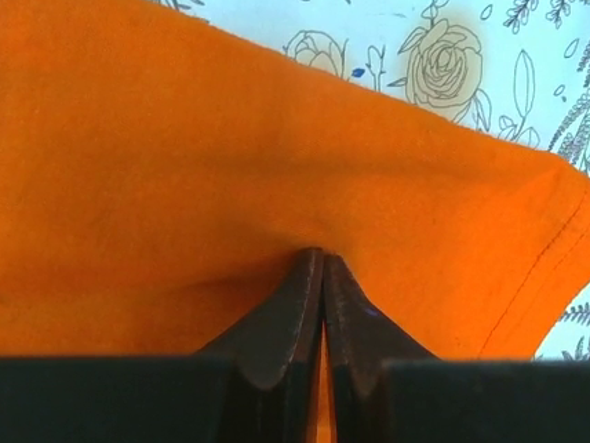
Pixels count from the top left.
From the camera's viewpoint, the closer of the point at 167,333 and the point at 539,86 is the point at 167,333.
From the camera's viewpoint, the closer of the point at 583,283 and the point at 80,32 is the point at 80,32.
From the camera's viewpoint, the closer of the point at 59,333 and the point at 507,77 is the point at 59,333.
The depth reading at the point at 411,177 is 146 mm.
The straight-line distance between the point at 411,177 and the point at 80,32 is 87 mm.
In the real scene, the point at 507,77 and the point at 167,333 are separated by 121 mm, point to point.
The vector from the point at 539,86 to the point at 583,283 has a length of 66 mm.
